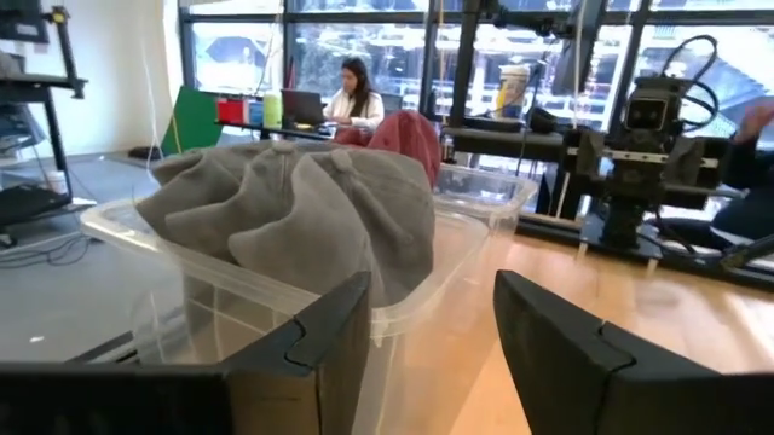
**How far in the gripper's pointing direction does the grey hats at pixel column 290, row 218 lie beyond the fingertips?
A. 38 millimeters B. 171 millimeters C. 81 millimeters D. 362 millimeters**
C

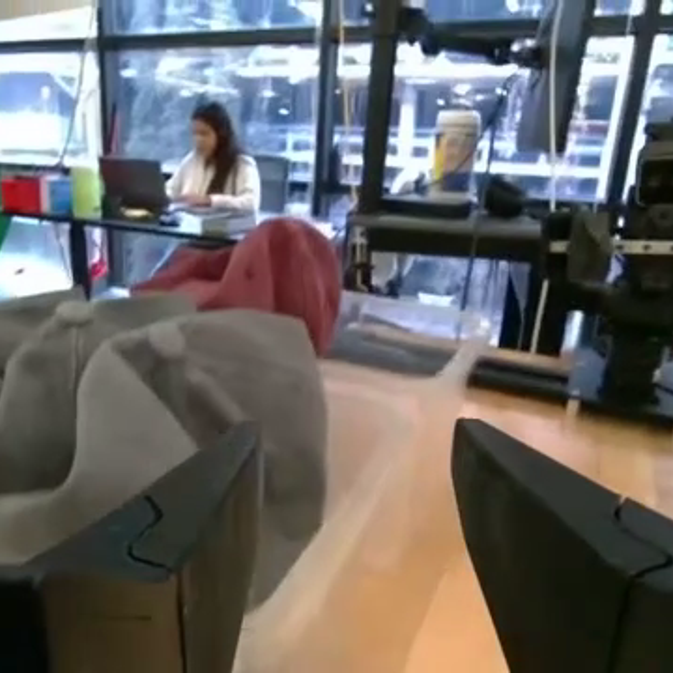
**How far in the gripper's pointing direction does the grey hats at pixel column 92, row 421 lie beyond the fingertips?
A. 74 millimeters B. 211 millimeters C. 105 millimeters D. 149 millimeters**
A

